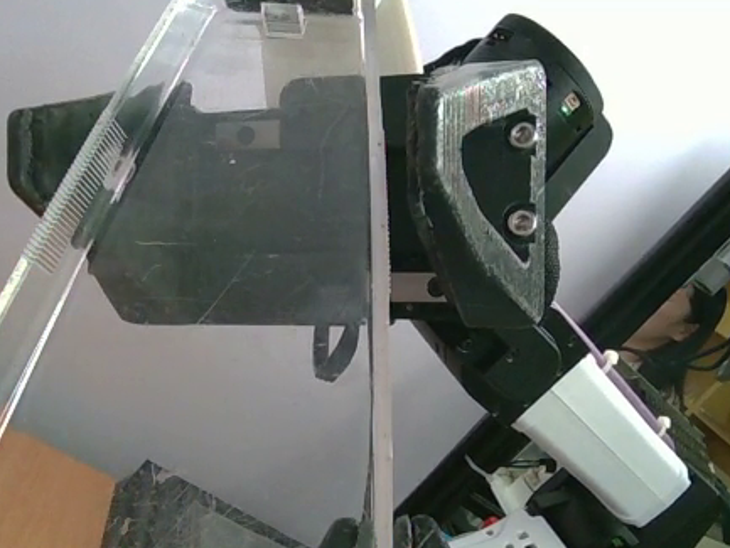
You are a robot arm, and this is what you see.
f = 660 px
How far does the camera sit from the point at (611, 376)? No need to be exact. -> 36 centimeters
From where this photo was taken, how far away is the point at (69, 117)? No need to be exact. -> 10 centimeters
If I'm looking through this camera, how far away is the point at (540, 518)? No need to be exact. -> 43 centimeters
